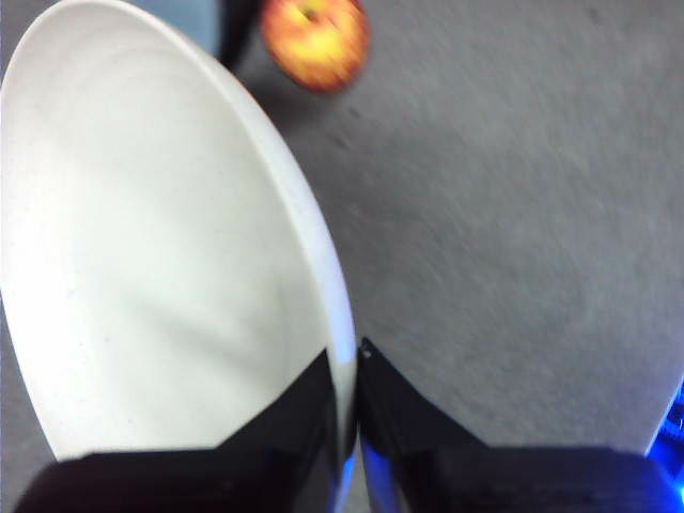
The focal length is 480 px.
<question>Is the cream plate @ column 159, row 257 less than 40 centimetres away from where the picture was taken? Yes or no?</question>
<answer>Yes</answer>
<question>Is point column 134, row 371 less than 40 centimetres away from where the picture was taken? Yes or no?</question>
<answer>Yes</answer>
<question>Is point column 57, row 258 less than 48 centimetres away from where the picture was taken? Yes or no?</question>
<answer>Yes</answer>
<question>Is point column 224, row 245 less than 40 centimetres away from where the picture was taken? Yes or no?</question>
<answer>Yes</answer>
<question>Is point column 631, row 363 less than 13 centimetres away from where the picture was taken? Yes or no?</question>
<answer>No</answer>
<question>Is point column 439, row 333 less than 20 centimetres away from where the picture was taken? Yes or no?</question>
<answer>No</answer>
<question>Give me the range from the camera to point column 444, row 271. In cm, please.</question>
<answer>32.0 centimetres</answer>
<question>Depth estimate for point column 461, row 342, please. In cm, please.</question>
<answer>31.1 centimetres</answer>
